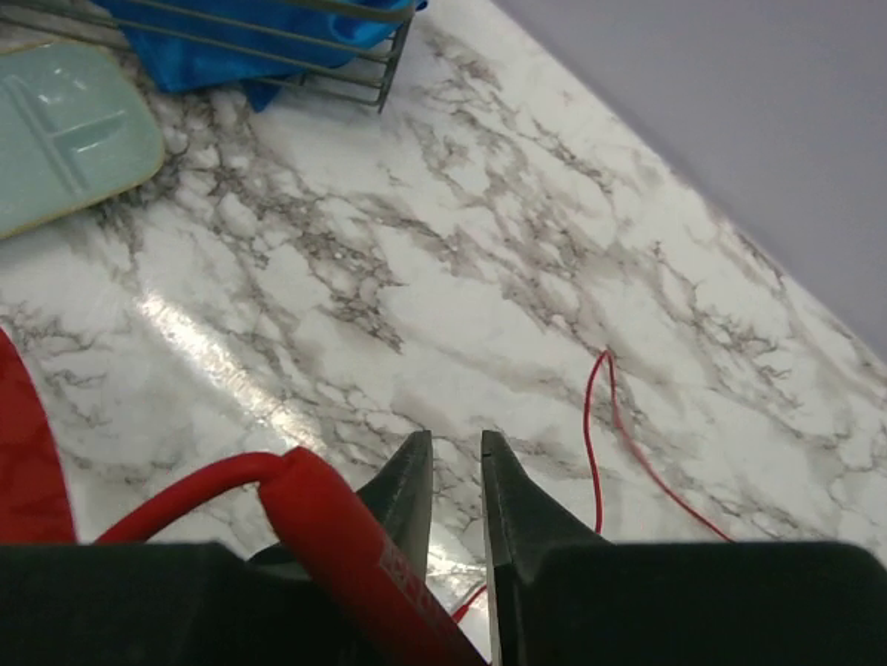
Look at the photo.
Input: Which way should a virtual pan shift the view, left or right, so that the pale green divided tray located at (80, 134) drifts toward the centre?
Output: left
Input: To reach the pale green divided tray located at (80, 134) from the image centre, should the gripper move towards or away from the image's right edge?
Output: away from
